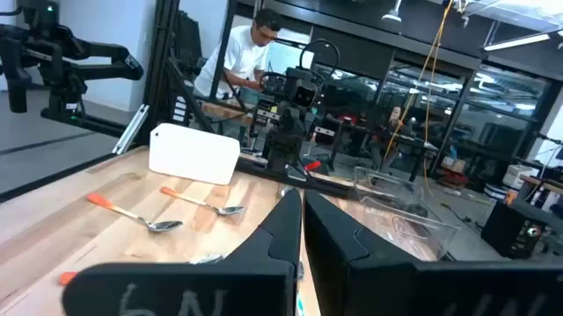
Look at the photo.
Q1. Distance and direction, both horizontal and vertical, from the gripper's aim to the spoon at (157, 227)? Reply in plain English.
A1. Adjust 17.8 centimeters left and 17.3 centimeters down.

